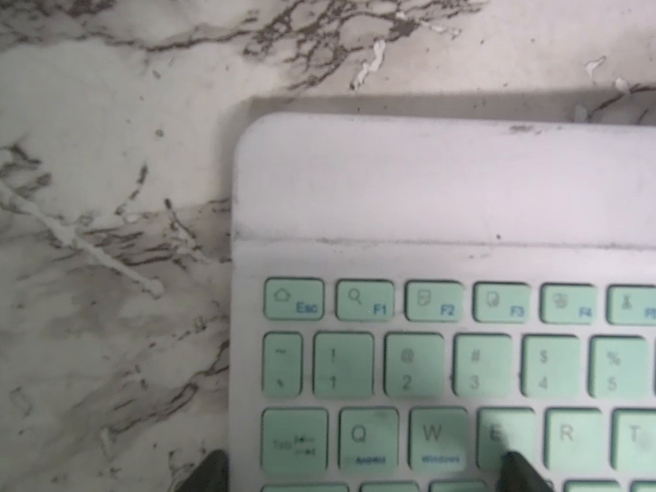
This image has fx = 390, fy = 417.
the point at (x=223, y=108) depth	8.7 centimetres
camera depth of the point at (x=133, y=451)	8.6 centimetres
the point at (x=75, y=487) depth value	8.6 centimetres
